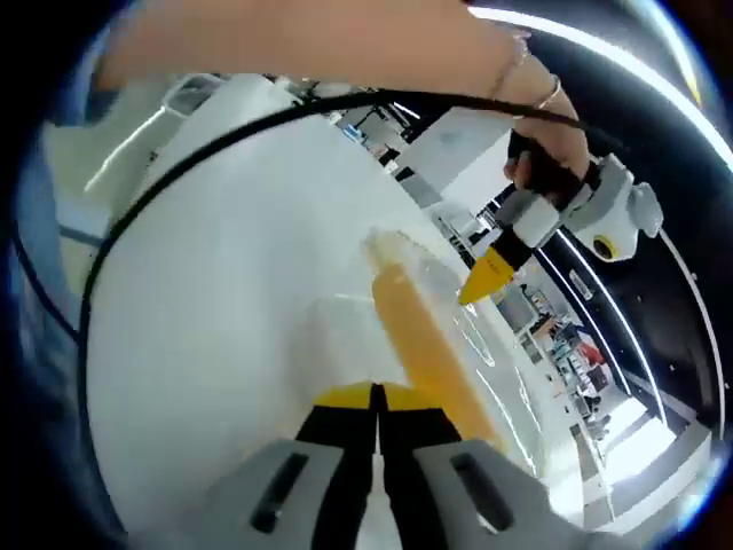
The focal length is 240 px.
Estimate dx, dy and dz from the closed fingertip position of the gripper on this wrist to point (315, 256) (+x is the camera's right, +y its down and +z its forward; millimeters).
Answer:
(-54, -70, 27)

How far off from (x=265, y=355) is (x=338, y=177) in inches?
11.78

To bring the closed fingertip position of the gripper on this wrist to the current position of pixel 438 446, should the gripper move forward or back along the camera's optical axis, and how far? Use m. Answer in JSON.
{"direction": "back", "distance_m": 0.070}

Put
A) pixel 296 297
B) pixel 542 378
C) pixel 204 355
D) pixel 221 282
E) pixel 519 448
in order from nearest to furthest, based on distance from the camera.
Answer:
pixel 204 355, pixel 221 282, pixel 296 297, pixel 519 448, pixel 542 378

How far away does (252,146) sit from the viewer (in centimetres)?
21.3

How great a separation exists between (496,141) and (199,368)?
3208 millimetres

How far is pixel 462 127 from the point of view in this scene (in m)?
2.66

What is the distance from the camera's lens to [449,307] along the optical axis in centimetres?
24.3

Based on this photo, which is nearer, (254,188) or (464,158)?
(254,188)

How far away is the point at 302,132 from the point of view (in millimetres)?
415

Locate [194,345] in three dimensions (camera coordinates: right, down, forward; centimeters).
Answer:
(-6.7, 2.4, 6.5)

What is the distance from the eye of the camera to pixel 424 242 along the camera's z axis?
369 mm

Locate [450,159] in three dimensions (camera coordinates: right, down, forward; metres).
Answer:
(0.886, -1.493, 2.688)

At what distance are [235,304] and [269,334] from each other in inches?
0.79

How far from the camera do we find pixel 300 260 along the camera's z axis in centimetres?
14.1

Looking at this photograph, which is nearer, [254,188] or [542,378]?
[254,188]

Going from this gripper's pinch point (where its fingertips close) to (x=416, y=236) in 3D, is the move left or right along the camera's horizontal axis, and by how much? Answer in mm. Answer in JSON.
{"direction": "right", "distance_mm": 44}

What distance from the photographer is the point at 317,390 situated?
8.9 centimetres

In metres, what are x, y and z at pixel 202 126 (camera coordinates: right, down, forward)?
(-0.193, -0.164, 0.167)

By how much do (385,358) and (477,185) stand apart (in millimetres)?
3090

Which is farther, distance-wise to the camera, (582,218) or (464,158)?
(464,158)

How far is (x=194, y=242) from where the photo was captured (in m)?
0.09

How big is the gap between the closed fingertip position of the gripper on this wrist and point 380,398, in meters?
0.04

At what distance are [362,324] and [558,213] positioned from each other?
16.0 cm

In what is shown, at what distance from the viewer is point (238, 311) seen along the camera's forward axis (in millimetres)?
89

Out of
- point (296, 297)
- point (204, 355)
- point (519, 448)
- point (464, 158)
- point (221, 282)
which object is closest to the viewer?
point (204, 355)
